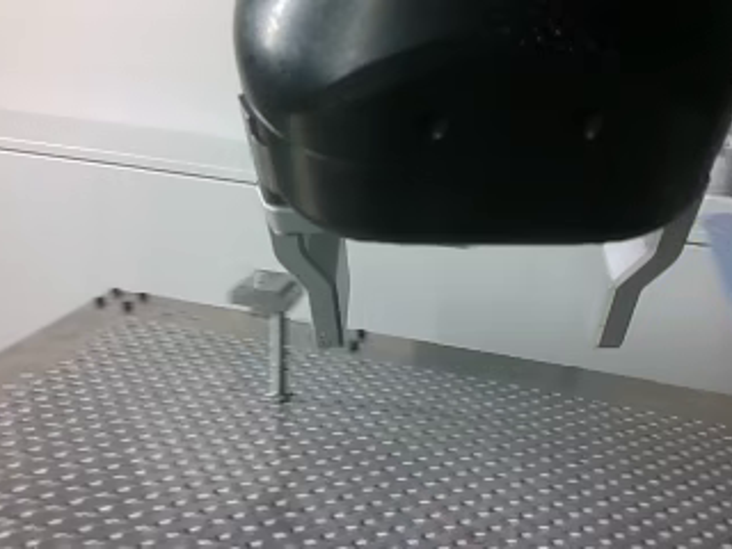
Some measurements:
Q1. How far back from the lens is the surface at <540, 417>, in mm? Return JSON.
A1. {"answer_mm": 580}

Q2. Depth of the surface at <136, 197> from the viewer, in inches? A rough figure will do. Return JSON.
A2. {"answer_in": 50}

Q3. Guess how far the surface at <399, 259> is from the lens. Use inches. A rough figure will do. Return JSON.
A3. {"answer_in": 46}

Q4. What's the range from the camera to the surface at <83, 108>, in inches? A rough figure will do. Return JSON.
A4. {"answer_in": 57}

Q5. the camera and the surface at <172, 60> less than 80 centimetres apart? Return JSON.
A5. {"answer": false}

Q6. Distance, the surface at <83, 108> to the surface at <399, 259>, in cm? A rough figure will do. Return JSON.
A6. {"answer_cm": 74}

